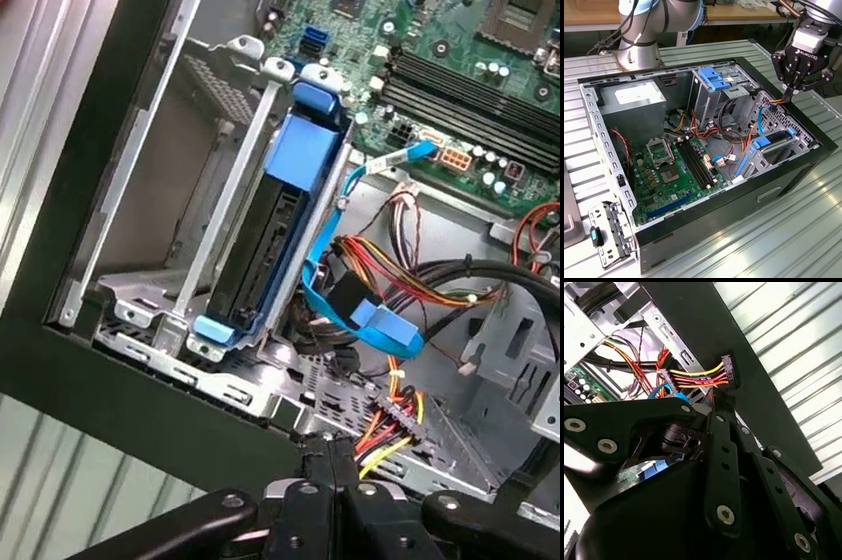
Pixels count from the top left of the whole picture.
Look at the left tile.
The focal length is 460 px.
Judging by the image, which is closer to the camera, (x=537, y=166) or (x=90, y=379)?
(x=90, y=379)

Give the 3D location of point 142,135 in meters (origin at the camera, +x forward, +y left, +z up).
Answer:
(0.190, 0.056, 0.059)

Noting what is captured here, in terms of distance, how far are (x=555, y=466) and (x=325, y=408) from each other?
110 millimetres

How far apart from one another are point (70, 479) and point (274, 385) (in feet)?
0.924

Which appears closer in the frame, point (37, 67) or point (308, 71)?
point (308, 71)

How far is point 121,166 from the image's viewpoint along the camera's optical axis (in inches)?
7.54

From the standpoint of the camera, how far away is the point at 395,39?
32.1 centimetres

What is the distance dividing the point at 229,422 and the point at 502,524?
11.3 centimetres

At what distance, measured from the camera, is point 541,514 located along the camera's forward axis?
18.2 centimetres

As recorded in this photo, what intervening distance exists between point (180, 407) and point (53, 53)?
32.5 centimetres

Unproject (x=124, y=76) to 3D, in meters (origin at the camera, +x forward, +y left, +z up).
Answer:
(0.183, 0.061, 0.080)

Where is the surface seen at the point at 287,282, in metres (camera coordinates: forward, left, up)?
(0.209, -0.004, -0.001)

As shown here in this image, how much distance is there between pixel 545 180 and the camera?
0.315 m

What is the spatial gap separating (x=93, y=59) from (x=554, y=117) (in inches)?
13.56

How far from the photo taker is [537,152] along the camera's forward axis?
1.015 ft

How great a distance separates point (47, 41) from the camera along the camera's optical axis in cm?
36.9

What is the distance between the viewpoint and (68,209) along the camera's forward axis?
18.8cm

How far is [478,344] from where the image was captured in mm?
285

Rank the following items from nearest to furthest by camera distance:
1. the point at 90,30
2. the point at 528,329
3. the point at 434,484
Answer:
the point at 434,484 → the point at 528,329 → the point at 90,30

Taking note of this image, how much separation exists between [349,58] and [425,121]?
70 mm

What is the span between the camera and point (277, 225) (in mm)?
201

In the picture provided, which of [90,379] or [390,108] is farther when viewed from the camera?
[390,108]

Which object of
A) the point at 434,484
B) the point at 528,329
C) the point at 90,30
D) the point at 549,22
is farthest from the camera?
the point at 90,30
